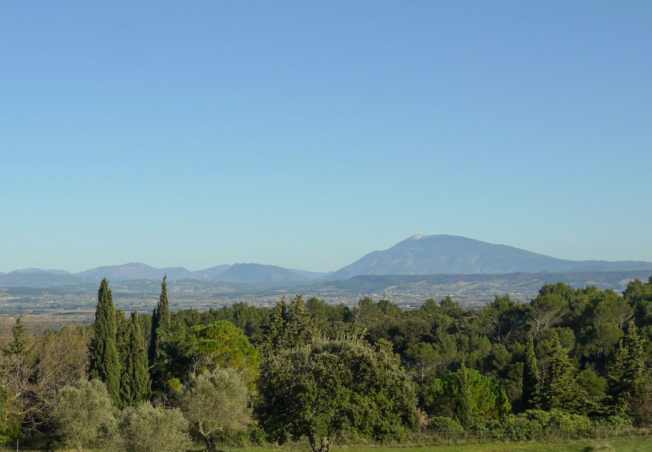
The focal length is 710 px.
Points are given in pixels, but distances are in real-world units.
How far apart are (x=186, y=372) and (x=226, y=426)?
2038 centimetres

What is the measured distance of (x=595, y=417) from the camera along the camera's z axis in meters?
56.3

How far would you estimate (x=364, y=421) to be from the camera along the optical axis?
33.0 m

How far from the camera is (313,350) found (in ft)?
116

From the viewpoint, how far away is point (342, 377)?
33.6 m

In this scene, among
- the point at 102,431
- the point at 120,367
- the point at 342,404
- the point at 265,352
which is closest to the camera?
the point at 342,404

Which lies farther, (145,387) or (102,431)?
(145,387)

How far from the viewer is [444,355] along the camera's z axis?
78462 millimetres

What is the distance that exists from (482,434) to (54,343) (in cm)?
4194

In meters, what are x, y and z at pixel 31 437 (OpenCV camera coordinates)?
(-22.23, 15.90, 54.03)

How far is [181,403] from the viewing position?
45.2 metres

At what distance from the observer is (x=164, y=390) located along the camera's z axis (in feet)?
218

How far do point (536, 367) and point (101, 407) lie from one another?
115 feet

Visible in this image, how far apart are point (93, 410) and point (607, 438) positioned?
114 feet

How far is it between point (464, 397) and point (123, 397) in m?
27.3

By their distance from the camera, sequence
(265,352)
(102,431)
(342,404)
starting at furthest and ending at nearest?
(265,352) > (102,431) > (342,404)

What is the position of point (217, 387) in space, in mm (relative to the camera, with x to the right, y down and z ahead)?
(-6951, 10392, 45973)

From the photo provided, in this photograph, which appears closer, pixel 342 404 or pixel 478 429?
pixel 342 404

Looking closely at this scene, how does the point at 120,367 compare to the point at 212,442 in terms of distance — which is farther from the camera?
the point at 120,367

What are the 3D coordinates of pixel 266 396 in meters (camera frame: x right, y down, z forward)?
(-2.88, 8.33, 34.94)

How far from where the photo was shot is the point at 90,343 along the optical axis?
59.1 meters

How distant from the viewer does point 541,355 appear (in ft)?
224

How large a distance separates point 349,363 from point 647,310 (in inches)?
2112
